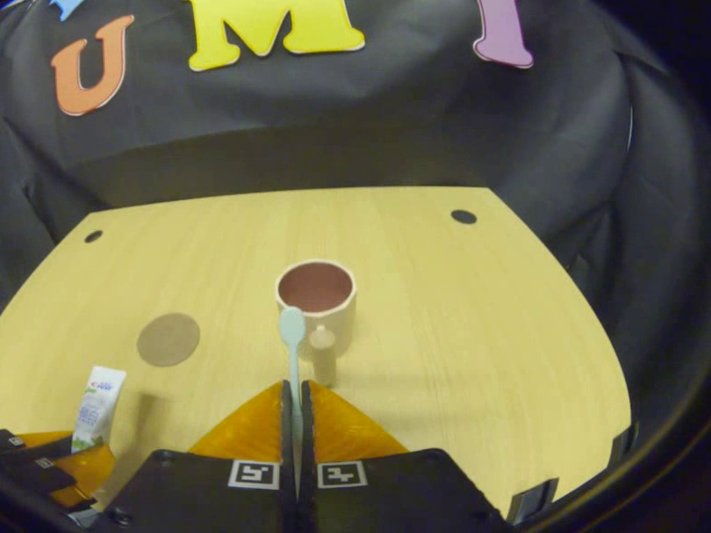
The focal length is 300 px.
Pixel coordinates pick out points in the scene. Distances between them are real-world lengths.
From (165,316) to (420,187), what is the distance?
59.5 centimetres

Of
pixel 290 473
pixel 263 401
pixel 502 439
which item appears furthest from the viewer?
pixel 502 439

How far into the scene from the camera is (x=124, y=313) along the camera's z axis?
1.072 ft

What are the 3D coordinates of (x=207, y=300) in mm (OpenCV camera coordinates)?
(-204, 56, 365)

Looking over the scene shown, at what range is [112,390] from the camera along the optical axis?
0.519 feet

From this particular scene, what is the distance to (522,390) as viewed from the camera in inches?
10.63

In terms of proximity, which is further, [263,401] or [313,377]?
[313,377]

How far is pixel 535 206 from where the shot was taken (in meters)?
0.64

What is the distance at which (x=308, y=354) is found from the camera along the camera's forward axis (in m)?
0.29

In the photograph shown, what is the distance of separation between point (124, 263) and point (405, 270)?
1.633 ft

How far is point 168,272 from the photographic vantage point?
1.323 feet

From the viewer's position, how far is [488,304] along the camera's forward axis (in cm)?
37.7

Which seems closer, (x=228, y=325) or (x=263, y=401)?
(x=263, y=401)

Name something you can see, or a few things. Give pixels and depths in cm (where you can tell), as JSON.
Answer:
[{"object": "toothbrush", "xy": [291, 343]}, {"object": "upright cup", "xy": [318, 304], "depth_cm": 32.2}]

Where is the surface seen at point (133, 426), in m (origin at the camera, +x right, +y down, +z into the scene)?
(-0.230, 0.208, 0.202)

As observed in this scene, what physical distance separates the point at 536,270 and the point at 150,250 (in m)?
0.70

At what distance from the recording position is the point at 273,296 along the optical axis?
1.249 feet

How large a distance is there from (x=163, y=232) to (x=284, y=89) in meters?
0.41
